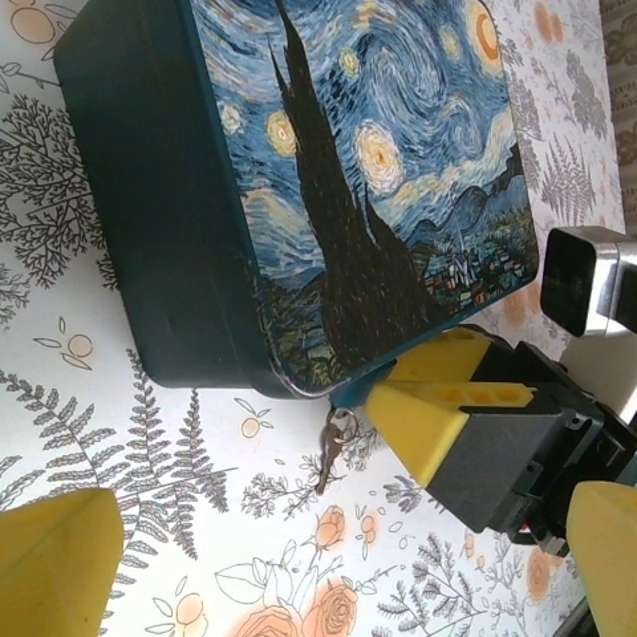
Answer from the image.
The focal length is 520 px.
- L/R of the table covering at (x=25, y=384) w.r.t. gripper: Left.
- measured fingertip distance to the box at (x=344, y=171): 3.7 inches.
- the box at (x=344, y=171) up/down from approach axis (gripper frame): Up by 1.8 inches.
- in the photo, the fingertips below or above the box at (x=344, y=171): Below.
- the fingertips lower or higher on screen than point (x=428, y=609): Higher.
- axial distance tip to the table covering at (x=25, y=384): 2.3 inches.
